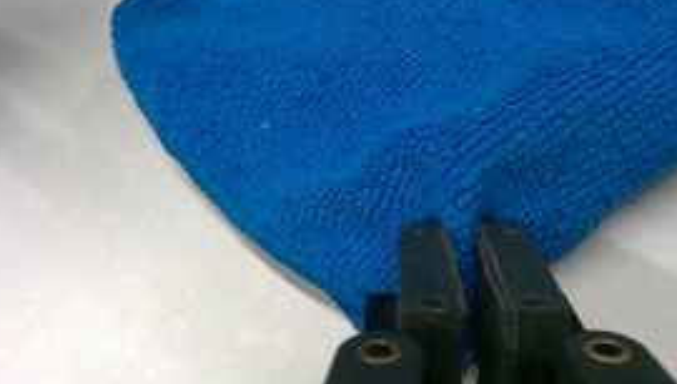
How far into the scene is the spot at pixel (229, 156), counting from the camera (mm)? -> About 136mm from the camera.
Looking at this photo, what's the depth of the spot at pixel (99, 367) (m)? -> Estimated at 0.141m.
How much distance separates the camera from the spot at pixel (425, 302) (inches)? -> It's roughly 2.8in from the lens.
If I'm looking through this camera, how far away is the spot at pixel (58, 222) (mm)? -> It's 172mm away.
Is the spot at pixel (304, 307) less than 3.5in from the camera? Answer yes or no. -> no
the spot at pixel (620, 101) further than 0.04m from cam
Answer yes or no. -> yes
